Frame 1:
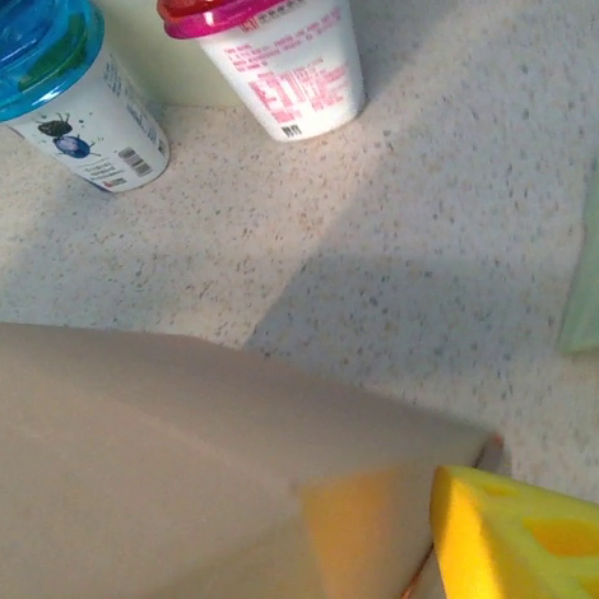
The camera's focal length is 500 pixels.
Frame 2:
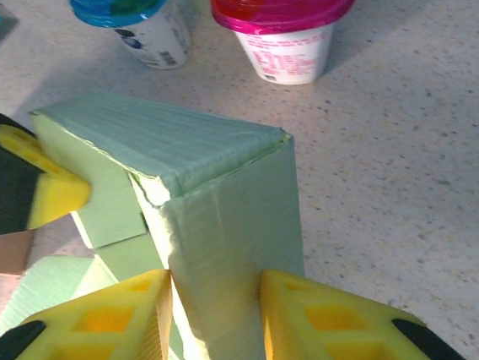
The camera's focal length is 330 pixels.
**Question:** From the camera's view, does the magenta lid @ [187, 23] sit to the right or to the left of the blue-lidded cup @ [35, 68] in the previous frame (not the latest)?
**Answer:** Right.

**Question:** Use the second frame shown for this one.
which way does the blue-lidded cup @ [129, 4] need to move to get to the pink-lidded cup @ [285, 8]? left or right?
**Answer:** Right.

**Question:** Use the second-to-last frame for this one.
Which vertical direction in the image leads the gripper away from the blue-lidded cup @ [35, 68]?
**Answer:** Down.

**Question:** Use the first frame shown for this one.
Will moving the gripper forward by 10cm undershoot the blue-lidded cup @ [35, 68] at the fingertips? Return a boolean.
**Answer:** True

